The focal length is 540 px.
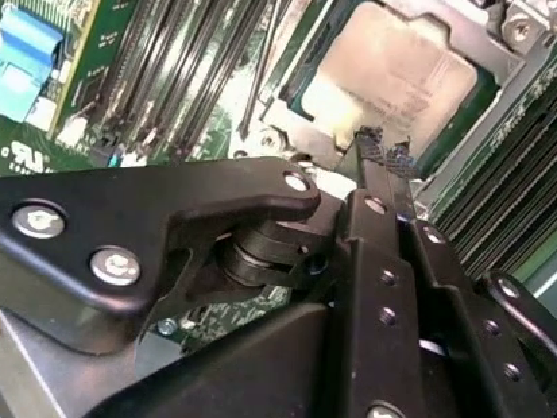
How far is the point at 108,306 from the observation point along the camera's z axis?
0.068m

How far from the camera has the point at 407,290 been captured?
0.301 feet

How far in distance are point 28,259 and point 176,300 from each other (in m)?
0.034

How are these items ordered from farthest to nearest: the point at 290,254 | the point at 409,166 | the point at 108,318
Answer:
the point at 409,166 → the point at 290,254 → the point at 108,318

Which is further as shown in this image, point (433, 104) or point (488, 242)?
point (488, 242)

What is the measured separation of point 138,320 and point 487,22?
5.18 inches

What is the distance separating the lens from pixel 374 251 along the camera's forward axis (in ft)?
0.326

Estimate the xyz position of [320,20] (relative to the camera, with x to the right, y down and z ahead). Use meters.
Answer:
(0.012, -0.055, 0.157)

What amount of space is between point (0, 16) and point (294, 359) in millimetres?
152

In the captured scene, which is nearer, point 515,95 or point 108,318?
point 108,318

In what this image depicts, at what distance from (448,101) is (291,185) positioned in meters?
0.073

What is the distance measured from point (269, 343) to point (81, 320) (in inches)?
0.98

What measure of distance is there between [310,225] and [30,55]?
115 mm

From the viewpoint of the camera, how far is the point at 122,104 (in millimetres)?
175

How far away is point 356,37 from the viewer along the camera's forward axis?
0.502 feet

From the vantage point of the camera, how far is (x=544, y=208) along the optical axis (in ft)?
0.594

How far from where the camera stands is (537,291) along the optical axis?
194 mm

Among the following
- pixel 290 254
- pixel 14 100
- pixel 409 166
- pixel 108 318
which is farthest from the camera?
pixel 14 100

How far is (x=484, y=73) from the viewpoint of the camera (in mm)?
157

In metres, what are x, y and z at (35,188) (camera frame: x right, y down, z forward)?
(-0.034, -0.003, 0.079)

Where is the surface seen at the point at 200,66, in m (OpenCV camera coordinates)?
(-0.024, -0.044, 0.168)

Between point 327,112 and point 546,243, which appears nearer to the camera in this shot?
point 327,112

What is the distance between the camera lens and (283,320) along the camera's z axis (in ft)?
0.272
